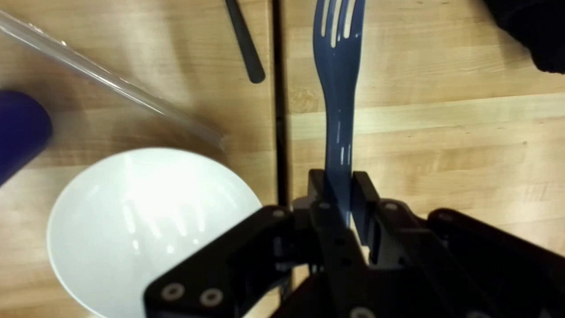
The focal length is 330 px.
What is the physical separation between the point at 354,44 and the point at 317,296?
12.9cm

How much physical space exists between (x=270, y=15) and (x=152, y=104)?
0.13 metres

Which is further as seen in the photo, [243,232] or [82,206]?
[82,206]

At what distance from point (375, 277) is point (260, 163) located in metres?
0.25

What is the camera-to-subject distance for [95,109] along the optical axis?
0.30 m

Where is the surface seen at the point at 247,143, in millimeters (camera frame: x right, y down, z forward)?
(-35, -15, 326)

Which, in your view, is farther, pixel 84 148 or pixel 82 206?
pixel 84 148

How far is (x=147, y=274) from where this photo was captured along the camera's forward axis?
322 mm

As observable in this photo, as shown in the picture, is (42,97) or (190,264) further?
(42,97)

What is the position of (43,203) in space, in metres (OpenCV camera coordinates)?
(-0.233, 0.044, 0.321)

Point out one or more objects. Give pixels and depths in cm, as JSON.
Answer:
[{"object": "grey fork", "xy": [339, 93], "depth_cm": 17.0}, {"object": "white bowl", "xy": [152, 231], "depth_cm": 32.3}]

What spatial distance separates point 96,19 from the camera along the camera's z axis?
0.27 m

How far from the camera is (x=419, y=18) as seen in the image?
305 millimetres

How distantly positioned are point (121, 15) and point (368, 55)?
219mm

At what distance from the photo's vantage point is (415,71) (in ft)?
1.06

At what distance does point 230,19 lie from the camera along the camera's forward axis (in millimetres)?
283

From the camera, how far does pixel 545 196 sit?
40.1 centimetres

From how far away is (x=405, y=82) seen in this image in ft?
1.07
